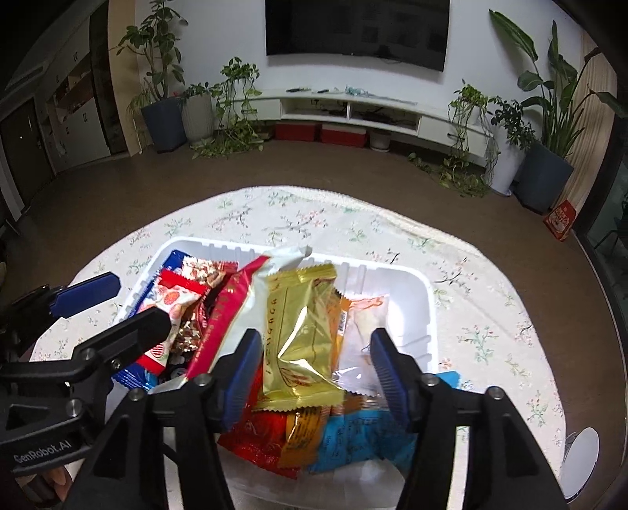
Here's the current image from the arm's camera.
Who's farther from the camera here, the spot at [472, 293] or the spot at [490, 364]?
The spot at [472, 293] lies farther out.
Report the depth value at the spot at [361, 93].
Looks like 1385 millimeters.
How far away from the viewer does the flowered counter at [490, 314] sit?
203 millimeters or so.
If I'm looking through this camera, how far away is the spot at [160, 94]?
That's 1459 millimeters.
